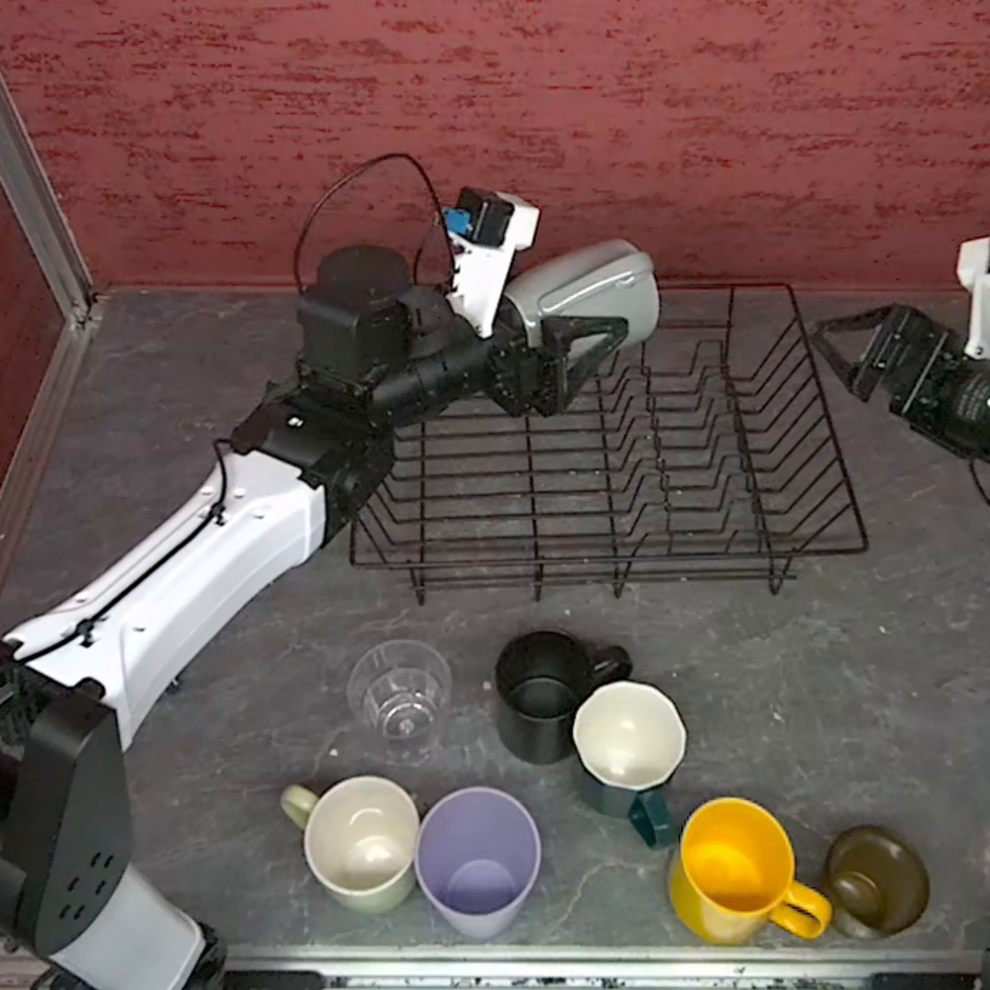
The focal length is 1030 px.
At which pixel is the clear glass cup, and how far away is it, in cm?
(400, 693), 91.5 cm
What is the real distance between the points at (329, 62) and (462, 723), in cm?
64.6
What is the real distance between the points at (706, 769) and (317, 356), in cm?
51.4
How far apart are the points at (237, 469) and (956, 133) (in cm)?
87.6
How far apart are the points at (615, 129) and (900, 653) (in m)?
0.592
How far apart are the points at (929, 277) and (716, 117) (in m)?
0.378
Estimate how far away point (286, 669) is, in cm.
93.7
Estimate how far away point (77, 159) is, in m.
1.128
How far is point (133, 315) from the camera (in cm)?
121.8
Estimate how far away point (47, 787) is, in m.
0.433
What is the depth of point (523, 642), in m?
0.858
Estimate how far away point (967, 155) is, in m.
1.126
